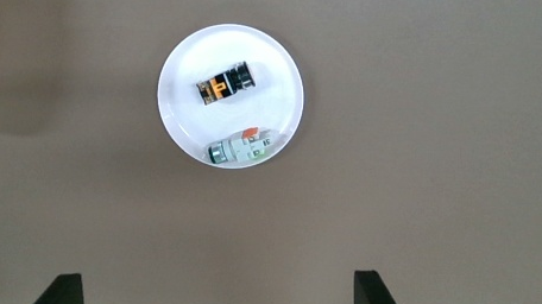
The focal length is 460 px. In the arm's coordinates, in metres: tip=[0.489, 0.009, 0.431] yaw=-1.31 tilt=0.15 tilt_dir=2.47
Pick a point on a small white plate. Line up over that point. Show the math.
Small white plate: pixel (271, 105)
Where the gripper would land: (277, 91)
Error right in the picture ≈ -0.008 m
Error up in the picture ≈ -0.018 m
Picture right, in the arm's axes = (cos(yaw), sin(yaw)) = (cos(-1.31), sin(-1.31)) = (0.258, -0.966)
Picture up, in the arm's axes = (-sin(yaw), cos(yaw)) = (0.966, 0.258)
Move = error right · picture right + error up · picture up = -0.008 · (0.258, -0.966) + (-0.018) · (0.966, 0.258) = (-0.019, 0.003) m
Target = tip + move = (0.489, 0.009) + (-0.019, 0.003) = (0.470, 0.012) m
Distance to move = √((-0.019)² + 0.003²) = 0.019 m
Already lined up (within 0.02 m)? 0.019 < 0.02, so yes
